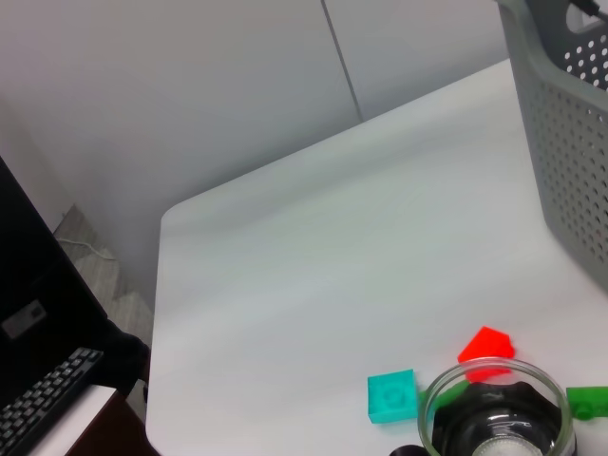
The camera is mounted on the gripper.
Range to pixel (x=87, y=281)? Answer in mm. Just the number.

2277

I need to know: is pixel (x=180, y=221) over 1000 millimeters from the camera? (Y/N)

N.

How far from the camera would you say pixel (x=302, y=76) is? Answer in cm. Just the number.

74.4

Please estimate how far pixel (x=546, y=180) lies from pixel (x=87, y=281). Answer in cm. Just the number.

215.5

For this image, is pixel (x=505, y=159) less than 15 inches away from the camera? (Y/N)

N.

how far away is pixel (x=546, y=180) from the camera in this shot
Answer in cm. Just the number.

40.4

